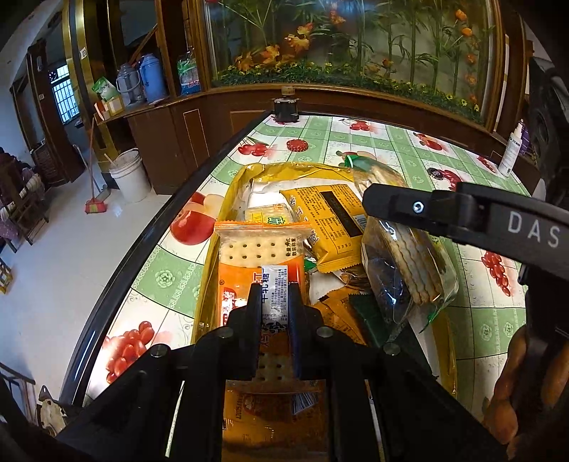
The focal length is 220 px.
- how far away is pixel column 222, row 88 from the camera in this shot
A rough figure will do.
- 1.06 m
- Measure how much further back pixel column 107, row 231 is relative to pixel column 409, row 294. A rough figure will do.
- 1.26 m
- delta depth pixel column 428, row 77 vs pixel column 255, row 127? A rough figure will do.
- 0.31 m
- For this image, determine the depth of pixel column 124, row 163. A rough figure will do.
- 1.44 m
